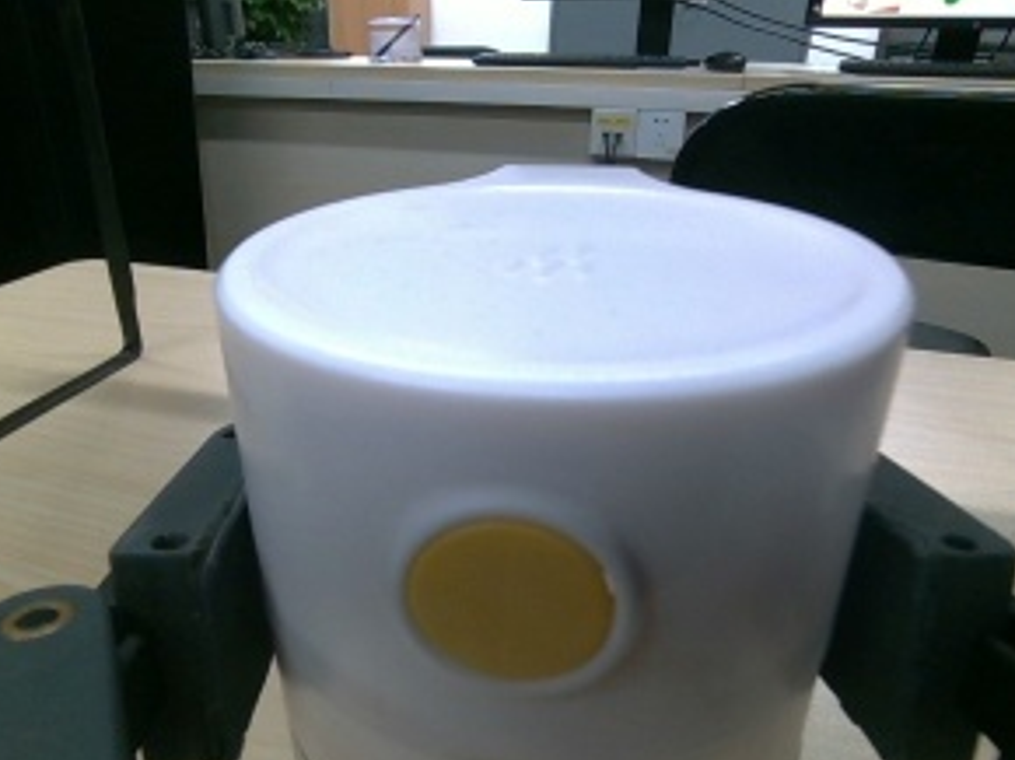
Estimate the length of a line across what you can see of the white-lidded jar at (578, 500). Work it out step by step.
Actual size ≈ 5.4 cm
Edges: (250, 500), (862, 500)
Size in the image = 862 − 250 = 612 px
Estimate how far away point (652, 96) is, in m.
1.360
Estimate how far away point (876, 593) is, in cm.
7.4
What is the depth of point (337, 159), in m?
1.591
